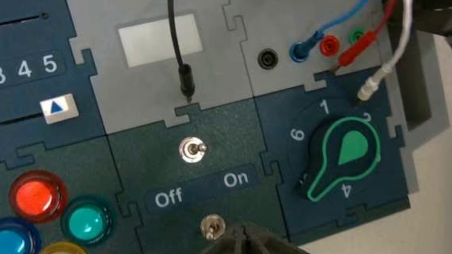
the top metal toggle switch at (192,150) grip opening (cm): 1.8
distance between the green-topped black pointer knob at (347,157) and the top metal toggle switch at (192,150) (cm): 10.3
